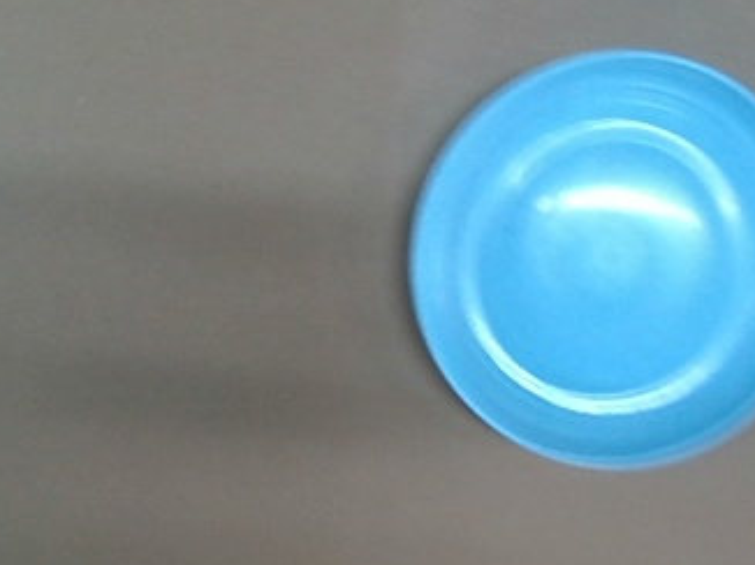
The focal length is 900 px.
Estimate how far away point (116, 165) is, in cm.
43.7
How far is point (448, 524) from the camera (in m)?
0.476
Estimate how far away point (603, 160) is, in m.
0.433
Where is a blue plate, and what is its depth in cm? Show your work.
Position in the image: (621, 244)
Opposite edges: (621, 52), (621, 466)
Span in the image = 466 - 52 = 414 px
Actual span ≈ 19.8 cm
Distance = focal length × actual span / span in the image = 900 × 19.8 / 414 = 43.0 cm
